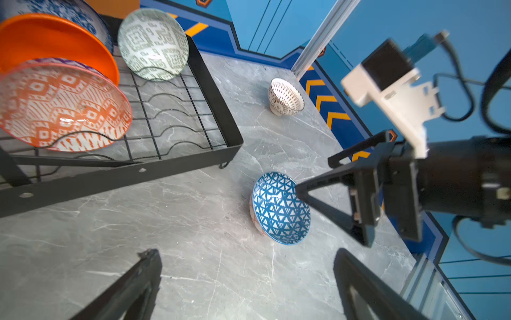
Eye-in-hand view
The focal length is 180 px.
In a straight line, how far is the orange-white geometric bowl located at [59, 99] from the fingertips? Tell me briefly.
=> roughly 12.0 inches
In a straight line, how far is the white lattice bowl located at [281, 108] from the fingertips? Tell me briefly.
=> roughly 16.8 inches
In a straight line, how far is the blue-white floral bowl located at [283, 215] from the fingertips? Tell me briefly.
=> roughly 10.3 inches
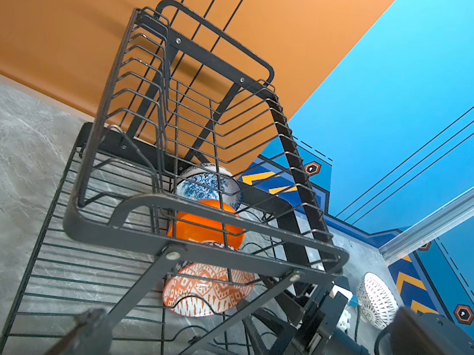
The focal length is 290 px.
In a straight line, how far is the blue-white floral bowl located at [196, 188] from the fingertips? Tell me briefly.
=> roughly 13.9 inches
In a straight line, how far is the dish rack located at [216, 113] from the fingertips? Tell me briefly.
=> roughly 14.5 inches
